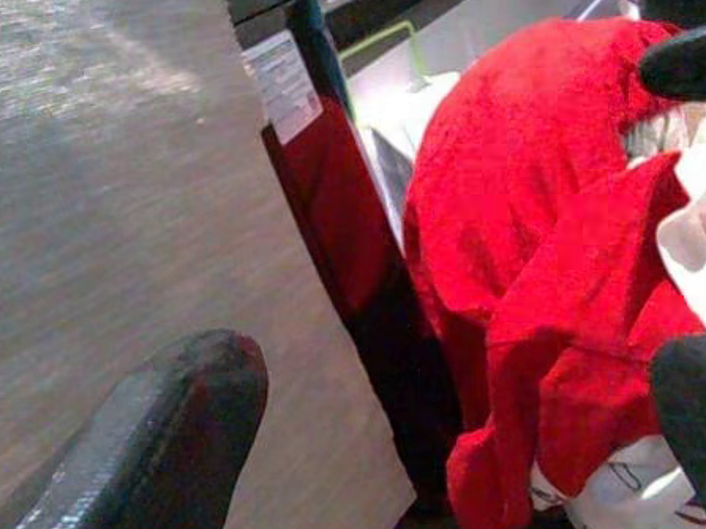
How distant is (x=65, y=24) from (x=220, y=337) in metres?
0.207

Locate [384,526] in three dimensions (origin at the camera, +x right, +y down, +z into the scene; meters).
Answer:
(0.020, 0.166, 0.396)

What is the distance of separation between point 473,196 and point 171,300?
210 mm

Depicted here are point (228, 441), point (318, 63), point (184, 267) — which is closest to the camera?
point (228, 441)

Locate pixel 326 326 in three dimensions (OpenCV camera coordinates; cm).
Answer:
(-1.5, 3.5, 36.3)

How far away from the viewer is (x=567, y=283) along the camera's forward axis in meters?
0.318

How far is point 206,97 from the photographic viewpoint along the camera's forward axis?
30.6 centimetres

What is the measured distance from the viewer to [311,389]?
0.349 metres

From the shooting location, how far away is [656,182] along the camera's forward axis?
32.8cm

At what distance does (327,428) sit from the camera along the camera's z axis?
1.168 feet

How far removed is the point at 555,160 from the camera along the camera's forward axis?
0.368m

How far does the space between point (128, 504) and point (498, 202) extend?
34.6cm

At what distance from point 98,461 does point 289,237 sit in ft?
0.929

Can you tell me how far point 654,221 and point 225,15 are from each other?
0.785 feet

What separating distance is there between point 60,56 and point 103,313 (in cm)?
9.7

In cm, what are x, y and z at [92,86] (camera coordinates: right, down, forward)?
(-10.0, -6.8, 26.0)

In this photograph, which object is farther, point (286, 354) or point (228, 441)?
point (286, 354)

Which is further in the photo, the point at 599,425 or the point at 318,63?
the point at 318,63

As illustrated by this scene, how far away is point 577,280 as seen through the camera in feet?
1.038

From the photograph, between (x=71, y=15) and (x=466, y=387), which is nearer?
(x=71, y=15)

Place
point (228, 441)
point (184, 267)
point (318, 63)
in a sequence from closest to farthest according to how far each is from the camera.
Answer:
point (228, 441) < point (184, 267) < point (318, 63)

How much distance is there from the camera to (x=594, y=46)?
42.2cm

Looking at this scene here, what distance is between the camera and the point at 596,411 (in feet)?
0.970
